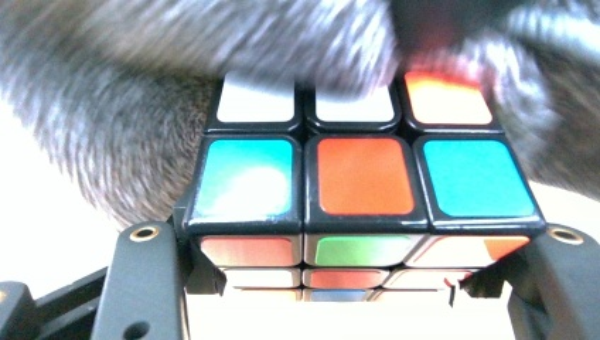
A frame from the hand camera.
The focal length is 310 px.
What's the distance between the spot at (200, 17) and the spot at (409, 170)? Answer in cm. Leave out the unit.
6.2
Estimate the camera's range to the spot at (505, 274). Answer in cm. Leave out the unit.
7.5
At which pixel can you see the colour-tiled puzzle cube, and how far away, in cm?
(364, 176), 6.2 centimeters
